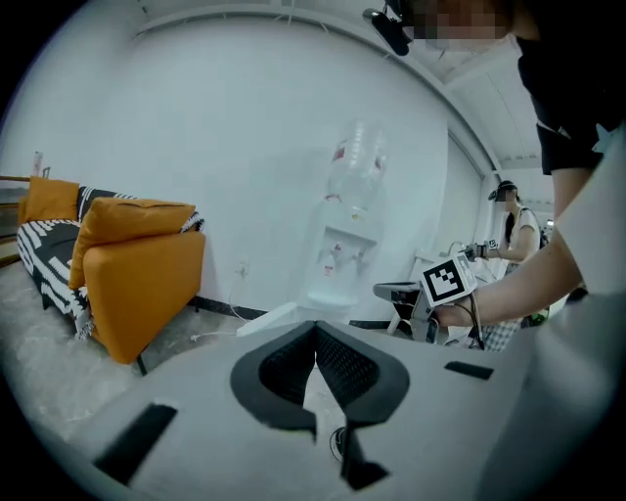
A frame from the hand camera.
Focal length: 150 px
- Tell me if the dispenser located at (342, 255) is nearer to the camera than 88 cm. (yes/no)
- yes
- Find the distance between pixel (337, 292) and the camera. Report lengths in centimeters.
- 65.3 cm
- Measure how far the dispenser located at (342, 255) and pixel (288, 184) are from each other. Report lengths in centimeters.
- 55.1 cm
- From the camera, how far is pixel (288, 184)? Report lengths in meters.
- 0.846 m
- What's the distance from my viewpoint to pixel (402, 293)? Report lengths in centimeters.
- 24.6 cm
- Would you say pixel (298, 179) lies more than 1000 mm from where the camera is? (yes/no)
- no
